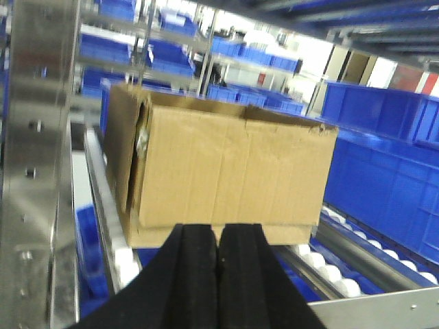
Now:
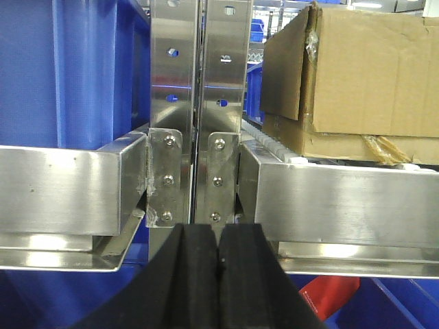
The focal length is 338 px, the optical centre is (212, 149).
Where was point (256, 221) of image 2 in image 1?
out of view
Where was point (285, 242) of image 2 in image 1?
out of view
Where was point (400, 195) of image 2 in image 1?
out of view
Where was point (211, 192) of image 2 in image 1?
[34, 317]
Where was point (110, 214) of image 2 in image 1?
out of view
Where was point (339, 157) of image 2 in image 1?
hidden
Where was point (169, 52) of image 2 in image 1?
out of view
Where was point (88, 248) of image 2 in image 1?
out of view
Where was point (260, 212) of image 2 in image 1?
out of view
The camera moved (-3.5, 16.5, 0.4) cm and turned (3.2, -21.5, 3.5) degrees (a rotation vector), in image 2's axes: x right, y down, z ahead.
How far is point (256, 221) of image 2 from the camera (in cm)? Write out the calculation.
Same point in image 1: out of view, so can't triangulate
Depth ≈ 30.5 cm
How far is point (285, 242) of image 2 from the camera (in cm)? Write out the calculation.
Same point in image 1: out of view, so can't triangulate
Depth ≈ 31.6 cm
